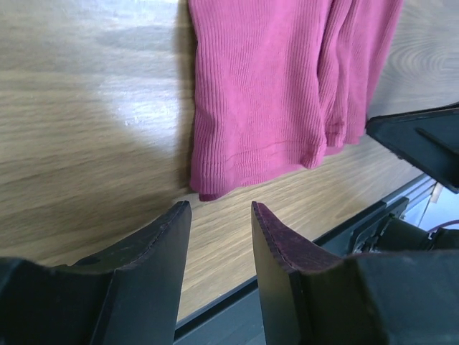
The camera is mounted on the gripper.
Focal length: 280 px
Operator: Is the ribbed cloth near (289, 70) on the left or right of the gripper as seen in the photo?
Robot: Right, I think.
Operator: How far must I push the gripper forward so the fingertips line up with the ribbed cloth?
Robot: About 7.0 cm along the axis.
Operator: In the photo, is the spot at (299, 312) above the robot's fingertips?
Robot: No.
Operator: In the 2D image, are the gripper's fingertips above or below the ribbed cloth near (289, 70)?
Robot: The gripper's fingertips appear below the ribbed cloth near (289, 70) in the 2D image.
